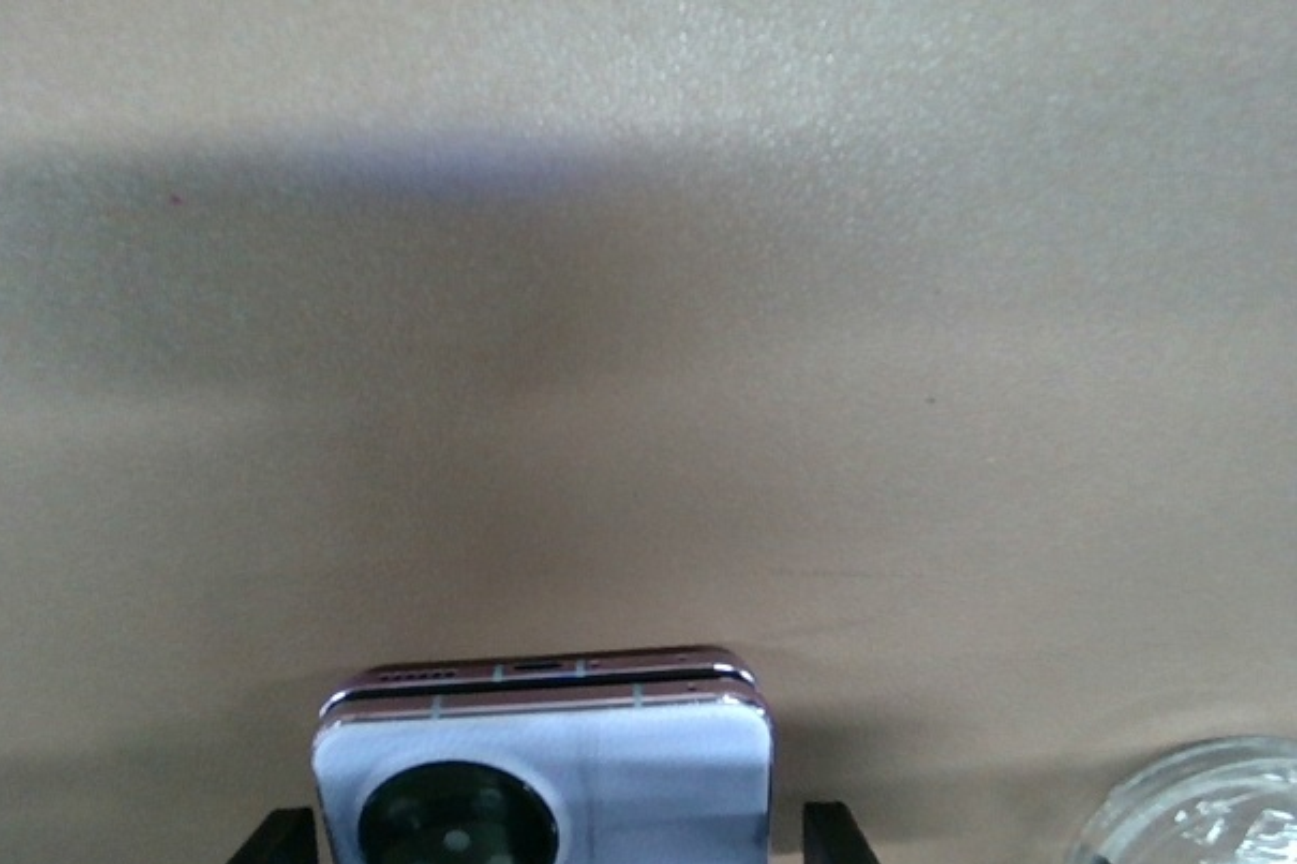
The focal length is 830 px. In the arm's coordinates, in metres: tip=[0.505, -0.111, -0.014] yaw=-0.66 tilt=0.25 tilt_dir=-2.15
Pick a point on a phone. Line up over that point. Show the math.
Phone: at (545, 824)
Where the gripper would land: (561, 819)
Error right in the image: about -0.002 m
Error up in the image: about 0.016 m
Image right, in the arm's axes = (cos(yaw), sin(yaw)) = (cos(-0.66), sin(-0.66)) = (0.790, -0.613)
Image up, in the arm's axes = (-sin(yaw), cos(yaw)) = (0.613, 0.790)
Move = error right * image right + error up * image up = -0.002 * (0.790, -0.613) + 0.016 * (0.613, 0.790) = (0.008, 0.014) m
New position = tip + move = (0.505, -0.111) + (0.008, 0.014) = (0.513, -0.097) m
Length of the move = sqrt(0.008^2 + 0.014^2) = 0.016 m
Lined up to begin with (within 0.02 m)? 0.016 < 0.02, so yes
